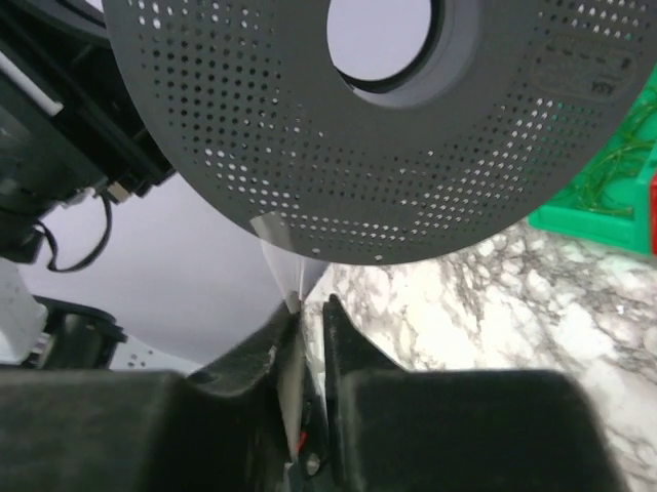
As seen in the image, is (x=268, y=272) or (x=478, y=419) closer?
(x=478, y=419)

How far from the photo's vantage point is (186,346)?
92.4 centimetres

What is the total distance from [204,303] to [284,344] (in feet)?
2.724

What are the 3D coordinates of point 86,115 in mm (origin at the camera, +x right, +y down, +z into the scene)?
(-110, -60, 179)

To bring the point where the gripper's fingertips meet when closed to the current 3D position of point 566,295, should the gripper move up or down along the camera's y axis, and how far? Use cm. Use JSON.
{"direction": "down", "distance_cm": 2.7}

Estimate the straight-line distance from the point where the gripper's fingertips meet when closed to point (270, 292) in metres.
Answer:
0.769

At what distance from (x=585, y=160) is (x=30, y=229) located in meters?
0.292

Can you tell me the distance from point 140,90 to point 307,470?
62.1 cm

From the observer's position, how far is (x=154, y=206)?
0.737 m

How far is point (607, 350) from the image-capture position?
35.0 cm

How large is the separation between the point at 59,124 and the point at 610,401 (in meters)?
0.429

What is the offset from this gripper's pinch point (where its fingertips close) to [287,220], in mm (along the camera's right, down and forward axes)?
(-13, -32, 24)

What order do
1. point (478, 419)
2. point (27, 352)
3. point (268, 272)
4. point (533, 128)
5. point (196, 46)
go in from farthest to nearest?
point (268, 272), point (27, 352), point (533, 128), point (196, 46), point (478, 419)

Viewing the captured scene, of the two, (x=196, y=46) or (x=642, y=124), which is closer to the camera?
(x=196, y=46)

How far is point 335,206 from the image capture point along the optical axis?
17.1 cm

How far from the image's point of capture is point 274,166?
0.521 ft

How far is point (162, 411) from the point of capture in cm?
3.5

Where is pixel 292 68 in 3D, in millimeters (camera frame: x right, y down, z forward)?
(-14, -63, 140)

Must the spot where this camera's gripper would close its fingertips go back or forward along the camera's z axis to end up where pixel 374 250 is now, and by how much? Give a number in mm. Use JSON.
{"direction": "forward", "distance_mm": 35}

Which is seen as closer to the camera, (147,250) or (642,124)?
(642,124)

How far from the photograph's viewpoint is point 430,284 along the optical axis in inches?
22.17

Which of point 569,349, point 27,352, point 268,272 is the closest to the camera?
point 569,349

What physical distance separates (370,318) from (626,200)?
381 mm

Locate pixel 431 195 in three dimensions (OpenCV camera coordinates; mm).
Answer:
(43, -23, 171)

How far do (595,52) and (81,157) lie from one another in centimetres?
21.5

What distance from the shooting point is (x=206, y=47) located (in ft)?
0.441

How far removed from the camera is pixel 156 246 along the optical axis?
0.779 meters
